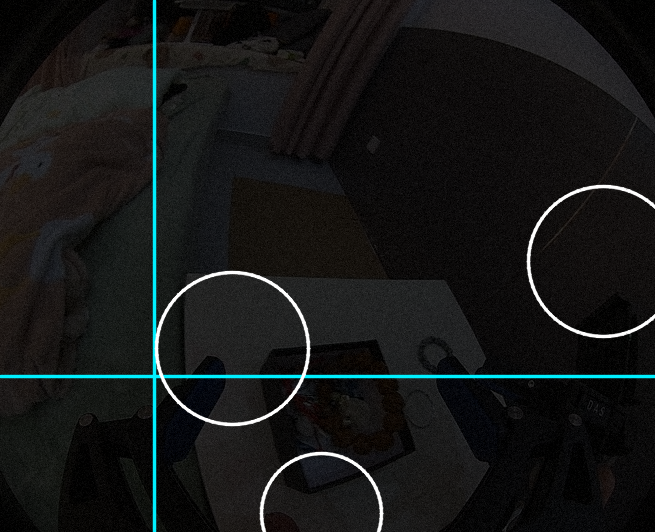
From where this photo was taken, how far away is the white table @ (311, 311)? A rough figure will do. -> Approx. 12 inches.
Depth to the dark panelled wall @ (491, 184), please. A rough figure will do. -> Approx. 26 inches.
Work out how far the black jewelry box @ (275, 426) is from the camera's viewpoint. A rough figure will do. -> Approx. 7 inches.
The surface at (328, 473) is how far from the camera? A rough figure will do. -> Approx. 7 inches.
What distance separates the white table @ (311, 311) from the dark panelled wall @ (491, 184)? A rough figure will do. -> Approx. 30 inches.
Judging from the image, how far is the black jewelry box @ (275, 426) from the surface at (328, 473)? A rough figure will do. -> Approx. 3 inches.
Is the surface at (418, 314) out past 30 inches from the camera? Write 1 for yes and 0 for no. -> 0
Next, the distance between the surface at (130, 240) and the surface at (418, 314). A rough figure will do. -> Approx. 17 inches.
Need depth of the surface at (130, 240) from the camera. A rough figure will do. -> Approx. 10 inches.
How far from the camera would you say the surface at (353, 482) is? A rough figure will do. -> Approx. 7 inches.
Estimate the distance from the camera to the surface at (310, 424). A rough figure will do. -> Approx. 7 inches.
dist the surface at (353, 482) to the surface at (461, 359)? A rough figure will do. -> Approx. 10 inches.
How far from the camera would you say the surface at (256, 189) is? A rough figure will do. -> Approx. 46 inches.
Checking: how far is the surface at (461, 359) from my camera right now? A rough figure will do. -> Approx. 14 inches.
